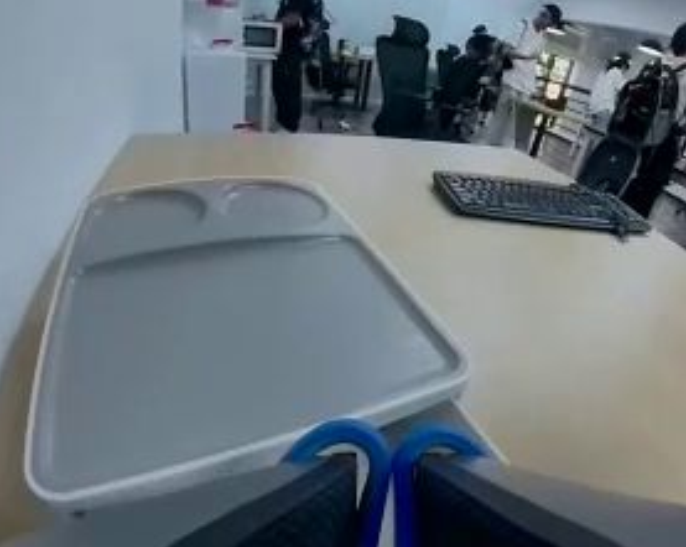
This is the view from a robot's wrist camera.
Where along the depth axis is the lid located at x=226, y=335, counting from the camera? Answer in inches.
Roughly 7.0 inches from the viewpoint.
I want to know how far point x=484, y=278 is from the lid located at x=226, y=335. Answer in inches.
That's roughly 12.1 inches.
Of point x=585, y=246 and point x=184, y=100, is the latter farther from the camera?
yes
